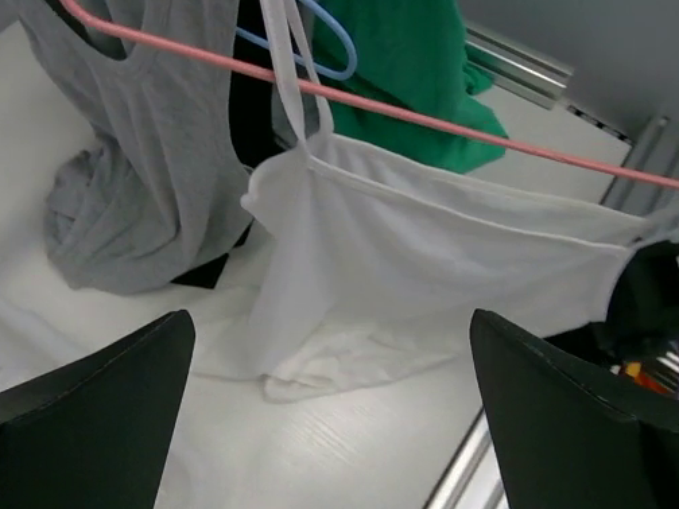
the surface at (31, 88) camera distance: 61.0cm
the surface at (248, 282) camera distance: 52.9cm
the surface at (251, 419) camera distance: 47.6cm
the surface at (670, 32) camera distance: 55.9cm
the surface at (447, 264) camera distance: 33.5cm
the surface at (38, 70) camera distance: 62.3cm
